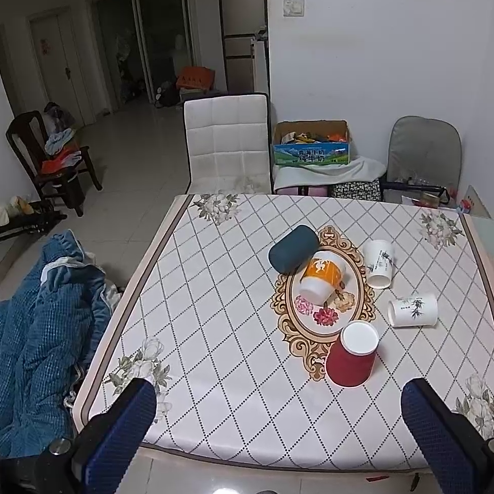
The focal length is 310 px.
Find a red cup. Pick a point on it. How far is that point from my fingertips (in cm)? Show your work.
Where the fingertips would meet: at (276, 370), depth ≈ 13.1 cm
Red cup: at (350, 361), depth ≈ 45.4 cm
Forward = object depth - fingertip depth = 45.4 - 13.1 = 32.3 cm
Right of the fingertips ≈ 11.2 cm
Down from the fingertips ≈ 7.5 cm
Straight-line distance = √(forward² + right² + down²) = √(32.3² + 11.2² + 7.5²) = 35.0 cm
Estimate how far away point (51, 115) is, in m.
2.48
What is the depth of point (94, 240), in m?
1.87
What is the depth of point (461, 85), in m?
1.01
